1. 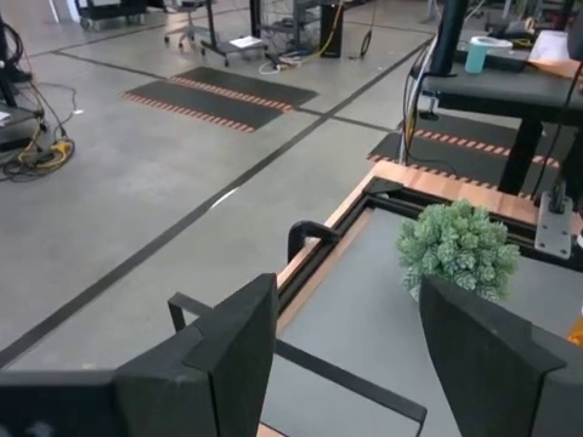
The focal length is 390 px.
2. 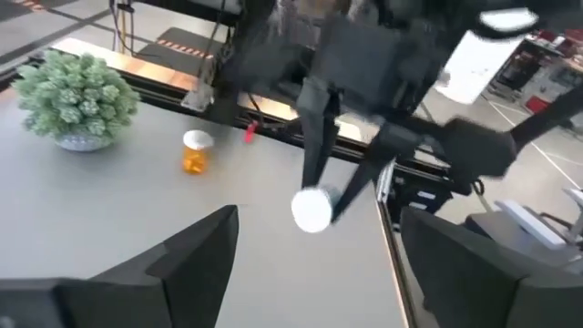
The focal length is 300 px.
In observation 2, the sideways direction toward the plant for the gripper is left.
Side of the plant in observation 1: right.
